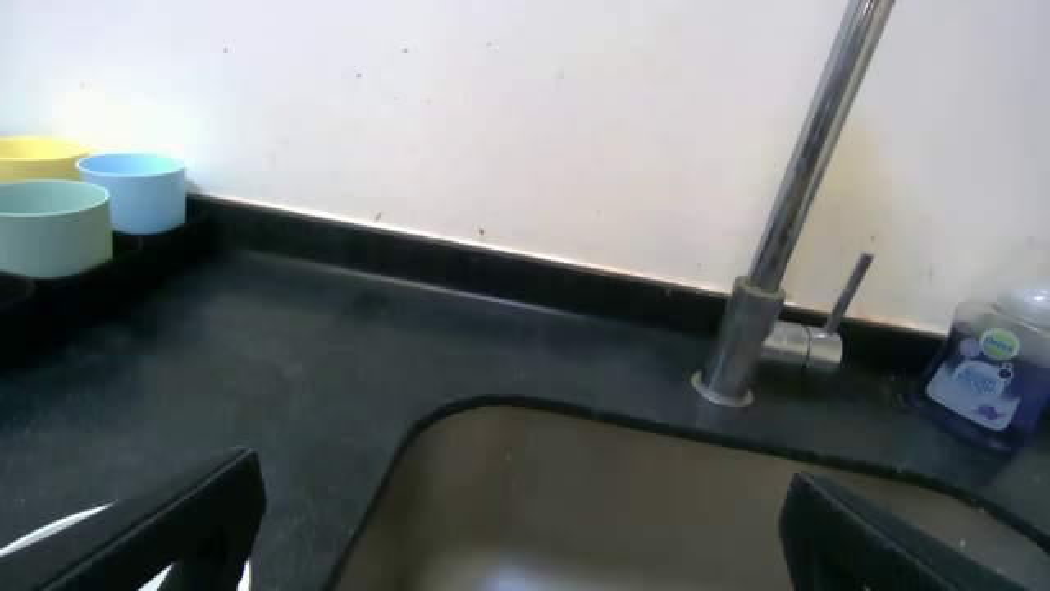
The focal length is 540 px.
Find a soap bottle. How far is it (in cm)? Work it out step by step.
Position in the image: (981, 391)
Edges: (960, 433), (1039, 287)
Apparent span = √((1039 − 960)² + (433 − 287)²) = 166 px
Actual span ≈ 12.7 cm
Distance from the camera = focal length × actual span / apparent span = 540 × 12.7 / 166 = 41.3 cm
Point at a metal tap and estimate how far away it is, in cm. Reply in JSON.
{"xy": [748, 327], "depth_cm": 39.1}
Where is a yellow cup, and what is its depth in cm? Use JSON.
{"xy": [27, 166], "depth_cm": 42.1}
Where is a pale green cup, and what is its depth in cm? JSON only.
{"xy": [56, 235], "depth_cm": 35.3}
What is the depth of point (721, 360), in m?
0.409
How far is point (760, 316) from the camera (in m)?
0.386
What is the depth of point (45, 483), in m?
0.266
